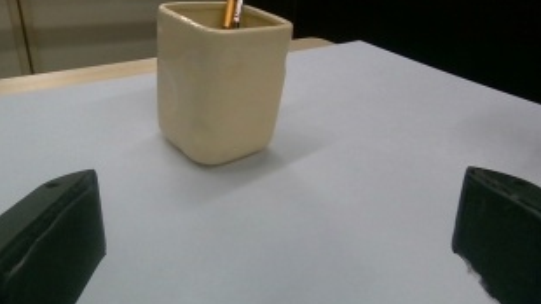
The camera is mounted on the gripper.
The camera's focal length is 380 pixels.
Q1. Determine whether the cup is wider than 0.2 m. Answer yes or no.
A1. No.

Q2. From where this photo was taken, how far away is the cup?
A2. 0.256 m.

